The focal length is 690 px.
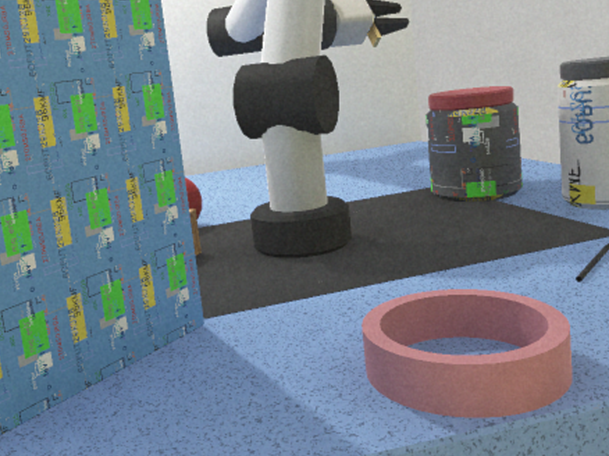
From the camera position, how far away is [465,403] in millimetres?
308

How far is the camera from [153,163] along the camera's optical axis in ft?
1.279

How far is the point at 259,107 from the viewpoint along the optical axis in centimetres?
54.6

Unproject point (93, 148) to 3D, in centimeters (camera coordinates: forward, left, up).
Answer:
(35.3, 11.1, 4.2)

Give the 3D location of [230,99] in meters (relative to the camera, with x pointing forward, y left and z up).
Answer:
(1.069, 0.116, 0.202)

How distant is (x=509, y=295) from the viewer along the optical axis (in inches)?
14.84

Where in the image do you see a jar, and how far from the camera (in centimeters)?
(474,143), 67.6 centimeters

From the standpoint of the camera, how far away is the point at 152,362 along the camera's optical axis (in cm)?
38.8

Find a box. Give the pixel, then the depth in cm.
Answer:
(4, 111), 30.7 cm

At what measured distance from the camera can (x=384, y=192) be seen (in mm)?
783

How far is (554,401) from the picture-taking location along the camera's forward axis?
0.318 metres

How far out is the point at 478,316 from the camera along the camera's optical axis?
1.259ft
